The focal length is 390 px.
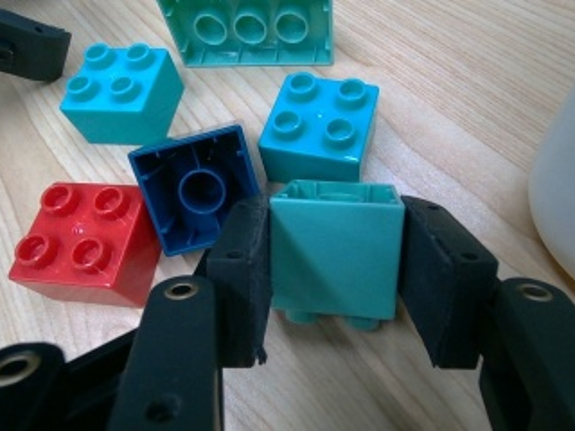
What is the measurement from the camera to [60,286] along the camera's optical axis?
10.7 cm

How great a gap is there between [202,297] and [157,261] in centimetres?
6.2

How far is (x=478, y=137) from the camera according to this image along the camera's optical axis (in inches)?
5.21

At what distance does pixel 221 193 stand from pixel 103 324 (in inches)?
2.08

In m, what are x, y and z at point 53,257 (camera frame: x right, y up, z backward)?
(-0.064, -0.012, -0.108)

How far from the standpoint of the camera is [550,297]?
0.064 meters

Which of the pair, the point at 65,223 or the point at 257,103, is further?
the point at 257,103

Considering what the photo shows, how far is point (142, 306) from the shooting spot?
11.7 centimetres

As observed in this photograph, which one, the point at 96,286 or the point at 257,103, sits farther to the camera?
the point at 257,103

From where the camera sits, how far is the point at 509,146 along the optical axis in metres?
0.129

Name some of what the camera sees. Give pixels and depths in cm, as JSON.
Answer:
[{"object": "teal brick", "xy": [335, 257], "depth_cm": 8.5}]

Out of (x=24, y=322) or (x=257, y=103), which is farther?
(x=257, y=103)

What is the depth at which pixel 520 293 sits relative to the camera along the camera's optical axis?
64 mm

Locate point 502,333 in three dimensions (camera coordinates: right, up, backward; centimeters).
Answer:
(3.5, -1.9, -6.3)

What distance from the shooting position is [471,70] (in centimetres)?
14.7

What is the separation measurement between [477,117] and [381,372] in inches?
3.71

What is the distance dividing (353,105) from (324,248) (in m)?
0.055

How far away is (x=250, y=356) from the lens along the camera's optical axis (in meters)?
0.075
